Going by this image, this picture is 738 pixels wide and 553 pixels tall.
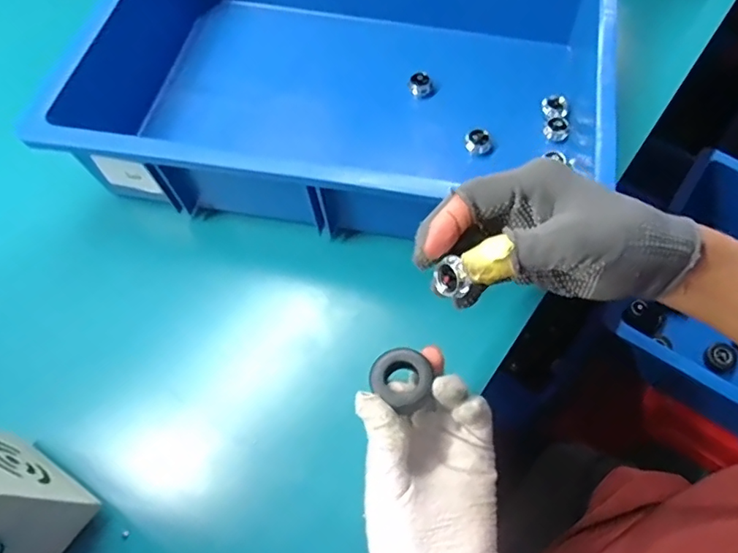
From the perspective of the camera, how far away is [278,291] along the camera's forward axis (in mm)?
541

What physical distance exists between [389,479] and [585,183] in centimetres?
20.8

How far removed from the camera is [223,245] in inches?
20.87

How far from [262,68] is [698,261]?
460 mm

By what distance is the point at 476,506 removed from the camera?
31.2cm

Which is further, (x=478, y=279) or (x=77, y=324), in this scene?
(x=77, y=324)

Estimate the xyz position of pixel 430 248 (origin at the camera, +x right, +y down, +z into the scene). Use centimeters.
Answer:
(3.8, -1.6, 32.1)

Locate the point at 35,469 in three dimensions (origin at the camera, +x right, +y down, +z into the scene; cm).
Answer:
(-20.7, 12.4, 36.9)

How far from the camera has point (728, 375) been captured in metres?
0.539

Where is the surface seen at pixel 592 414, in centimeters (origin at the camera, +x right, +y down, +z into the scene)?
(37.0, 22.7, 83.4)

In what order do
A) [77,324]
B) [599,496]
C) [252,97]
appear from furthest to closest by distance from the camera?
[252,97]
[77,324]
[599,496]

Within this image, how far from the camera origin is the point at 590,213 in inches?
11.88

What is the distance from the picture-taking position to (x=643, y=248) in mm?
296

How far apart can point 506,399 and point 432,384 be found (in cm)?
60.7

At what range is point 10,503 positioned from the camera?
0.308 metres

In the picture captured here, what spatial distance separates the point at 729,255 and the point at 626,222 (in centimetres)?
8.5

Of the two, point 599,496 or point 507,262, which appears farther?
point 599,496

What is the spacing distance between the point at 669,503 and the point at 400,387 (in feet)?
0.711

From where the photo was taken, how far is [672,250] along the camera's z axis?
299 mm

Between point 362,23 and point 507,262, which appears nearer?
point 507,262

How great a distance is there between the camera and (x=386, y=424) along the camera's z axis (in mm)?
308

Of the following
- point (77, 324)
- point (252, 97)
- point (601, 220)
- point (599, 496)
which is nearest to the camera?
point (601, 220)

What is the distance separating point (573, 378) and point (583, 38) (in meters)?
0.518
